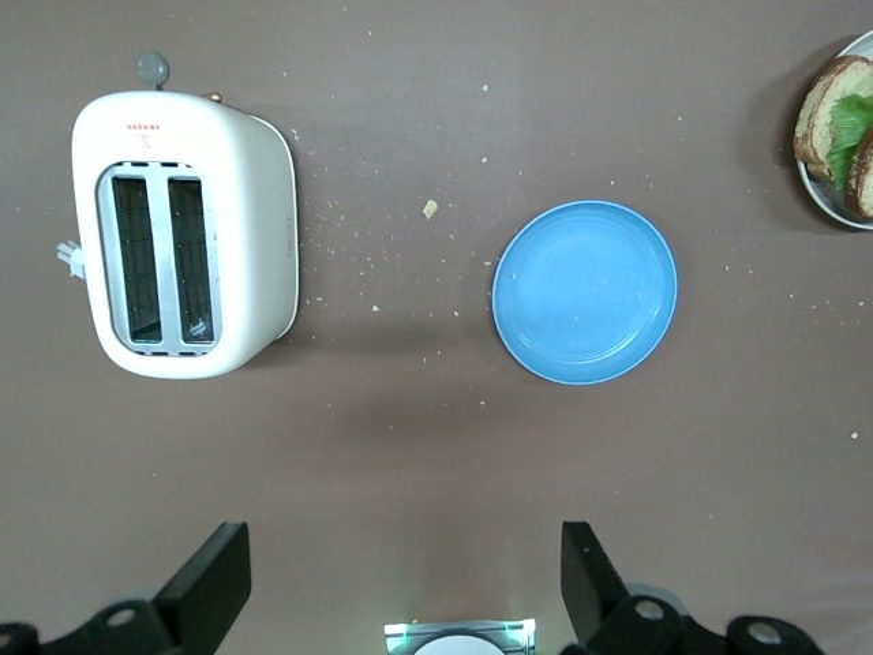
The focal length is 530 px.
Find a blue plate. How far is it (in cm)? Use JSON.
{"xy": [583, 299], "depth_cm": 58.0}
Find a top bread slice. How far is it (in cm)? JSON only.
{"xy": [847, 75], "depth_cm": 49.2}
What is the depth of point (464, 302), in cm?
58.2
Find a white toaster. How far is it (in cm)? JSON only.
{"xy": [186, 201], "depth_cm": 41.7}
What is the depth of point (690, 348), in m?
0.601
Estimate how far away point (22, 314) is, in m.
0.574
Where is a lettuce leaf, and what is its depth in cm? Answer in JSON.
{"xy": [847, 135], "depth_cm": 50.1}
